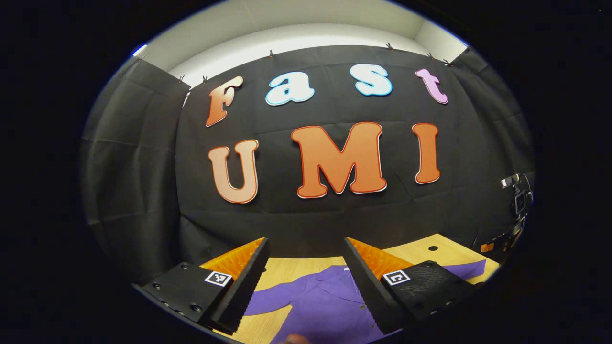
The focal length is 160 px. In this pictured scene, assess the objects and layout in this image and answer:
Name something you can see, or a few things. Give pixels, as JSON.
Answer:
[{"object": "jacket", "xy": [325, 306]}]

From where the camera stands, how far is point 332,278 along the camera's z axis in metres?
0.501

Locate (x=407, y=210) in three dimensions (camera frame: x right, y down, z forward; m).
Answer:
(0.444, 0.170, 0.545)

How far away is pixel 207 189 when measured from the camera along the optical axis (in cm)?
72.5

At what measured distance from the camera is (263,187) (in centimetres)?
65.4

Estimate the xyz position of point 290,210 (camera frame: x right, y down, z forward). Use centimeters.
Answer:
(-6.5, 16.8, 64.1)

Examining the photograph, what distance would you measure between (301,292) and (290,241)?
29.2 centimetres

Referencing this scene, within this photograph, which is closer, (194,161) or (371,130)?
(371,130)

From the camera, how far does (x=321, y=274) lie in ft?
1.796

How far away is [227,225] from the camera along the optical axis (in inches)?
28.13

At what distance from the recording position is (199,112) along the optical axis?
73.7 cm

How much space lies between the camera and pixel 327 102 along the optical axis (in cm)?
57.1

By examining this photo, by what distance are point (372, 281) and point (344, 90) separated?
0.707 meters

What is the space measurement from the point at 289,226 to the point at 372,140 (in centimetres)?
54.6

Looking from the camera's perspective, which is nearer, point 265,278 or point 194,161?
point 265,278

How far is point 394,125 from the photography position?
0.519 meters

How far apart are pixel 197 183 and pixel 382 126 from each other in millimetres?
1004
